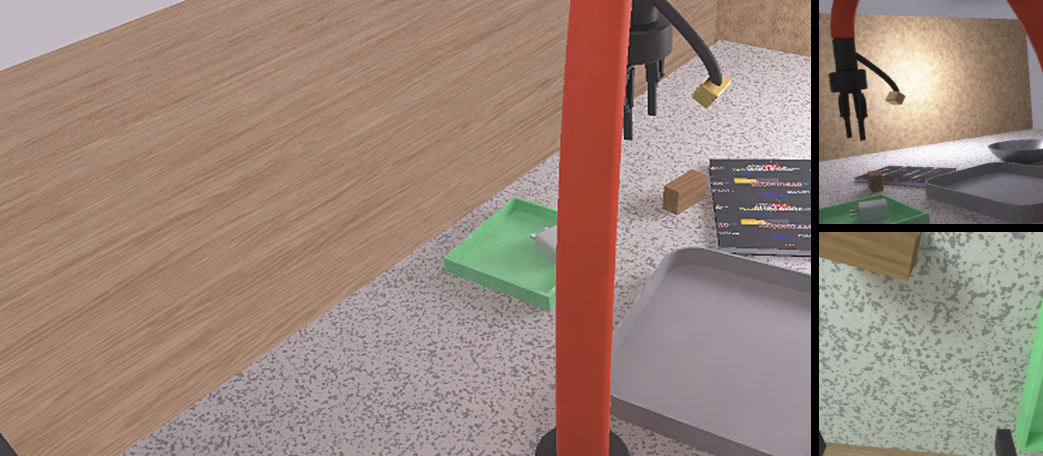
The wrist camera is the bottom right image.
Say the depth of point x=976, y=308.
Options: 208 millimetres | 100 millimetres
208 millimetres
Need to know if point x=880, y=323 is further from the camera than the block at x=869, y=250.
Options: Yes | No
Yes
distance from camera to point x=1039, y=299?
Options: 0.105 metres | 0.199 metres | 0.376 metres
0.199 metres
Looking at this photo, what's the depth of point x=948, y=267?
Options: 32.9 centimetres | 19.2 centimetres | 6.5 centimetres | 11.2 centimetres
19.2 centimetres
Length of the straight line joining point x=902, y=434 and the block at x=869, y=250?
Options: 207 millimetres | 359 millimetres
207 millimetres
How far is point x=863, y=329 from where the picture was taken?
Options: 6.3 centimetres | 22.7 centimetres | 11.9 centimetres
22.7 centimetres
